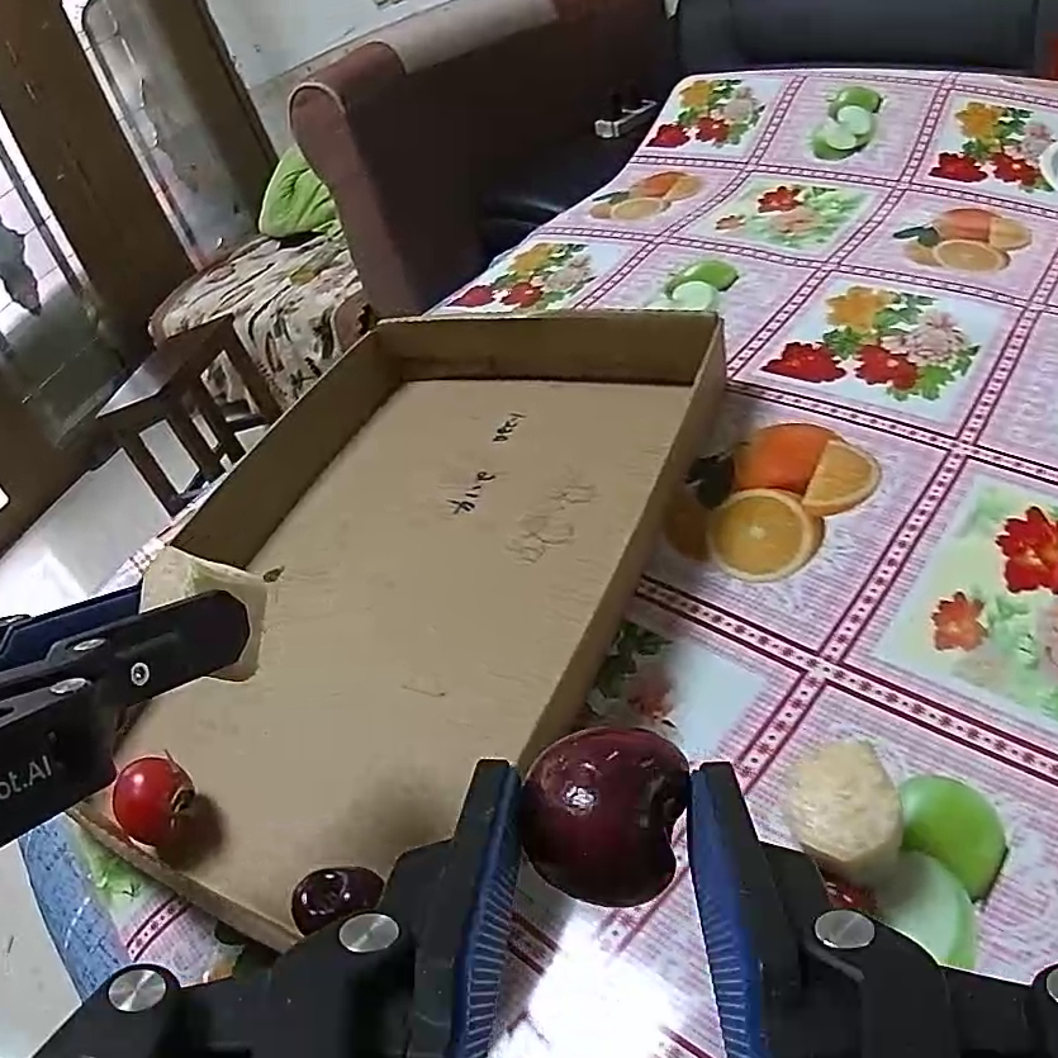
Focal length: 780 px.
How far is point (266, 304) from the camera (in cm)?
189.1
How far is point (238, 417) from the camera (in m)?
2.072
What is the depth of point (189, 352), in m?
1.682
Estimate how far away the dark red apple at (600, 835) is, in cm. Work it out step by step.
Actual span ≈ 2.9 cm
Edge pixels: (593, 905), (613, 725)
Span in the image = √((613 - 593)² + (905 - 725)²) = 181 px
Depth = focal length × actual span / span in the image = 780 × 2.9 / 181 = 12.5 cm
